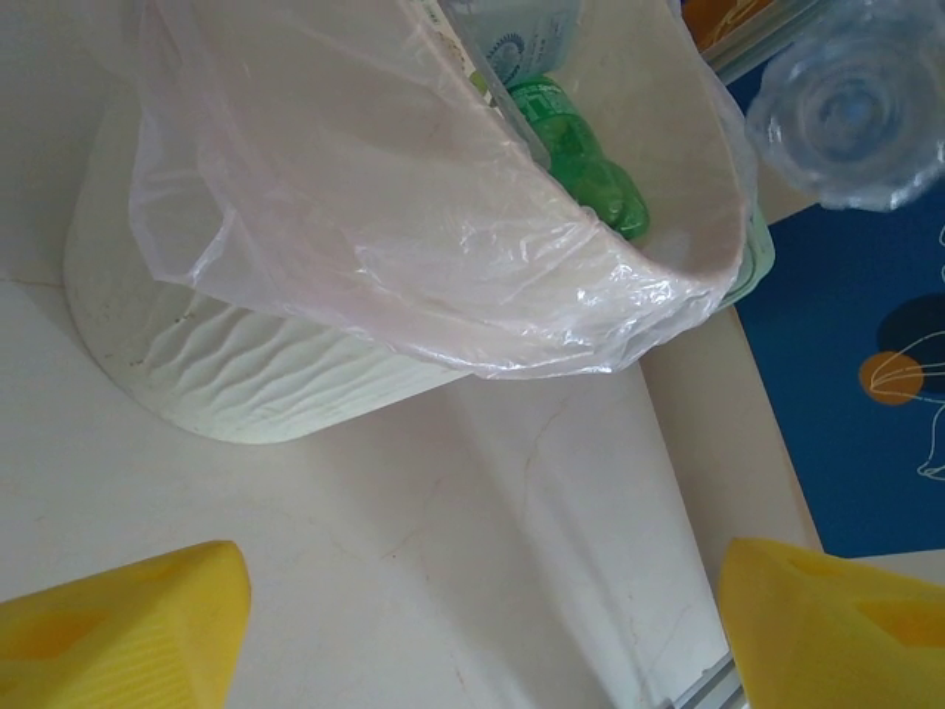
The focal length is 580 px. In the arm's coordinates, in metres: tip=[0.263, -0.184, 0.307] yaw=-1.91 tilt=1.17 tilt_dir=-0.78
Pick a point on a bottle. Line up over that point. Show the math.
Bottle: pixel (595, 180)
Going straight down, the gripper lands at: (55, 656)
Gap right in the picture ≈ 0.120 m
Gap up in the picture ≈ 0.207 m
Picture right, in the arm's axes = (cos(yaw), sin(yaw)) = (cos(-1.91), sin(-1.91)) = (-0.333, -0.943)
Picture up, in the arm's axes = (-sin(yaw), cos(yaw)) = (0.943, -0.333)
Move = gap right × picture right + gap up × picture up = 0.120 × (-0.333, -0.943) + 0.207 × (0.943, -0.333) = (0.155, -0.182) m
Goal = tip + move = (0.263, -0.184) + (0.155, -0.182) = (0.418, -0.366) m
Length of the move = √(0.155² + (-0.182)²) = 0.239 m
Lined up to begin with (within 0.02 m)? 0.239 ≥ 0.02, so no
